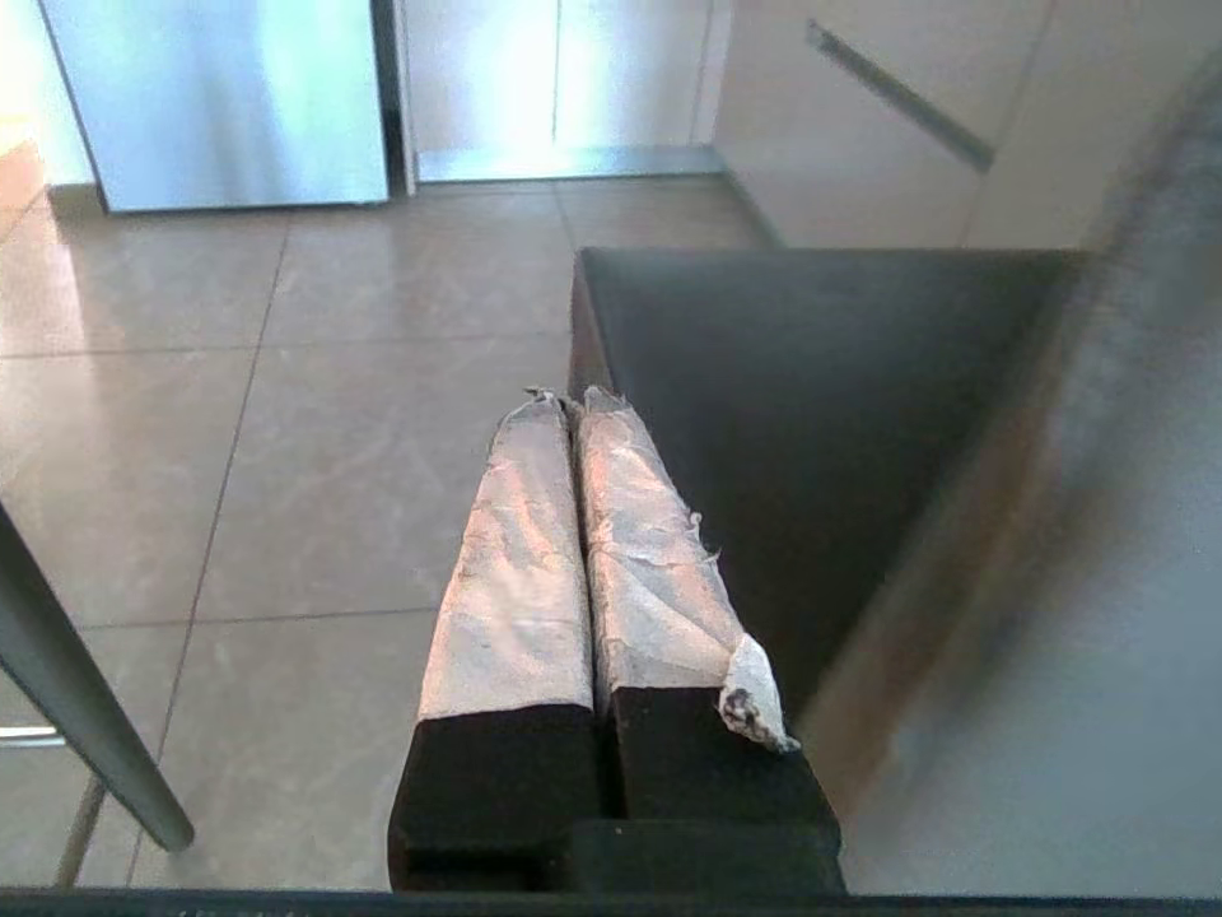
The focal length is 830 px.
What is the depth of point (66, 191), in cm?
185.3
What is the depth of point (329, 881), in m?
0.764
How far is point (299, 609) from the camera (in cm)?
99.5
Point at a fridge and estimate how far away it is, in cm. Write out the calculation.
Pixel: (225, 97)
Edge pixels: (72, 107), (403, 98)
Span in the image = √((403 - 72)² + (107 - 98)²) = 331 px
Physical span ≈ 66.5 cm
Depth = focal length × physical span / span in the image = 830 × 66.5 / 331 = 166.8 cm
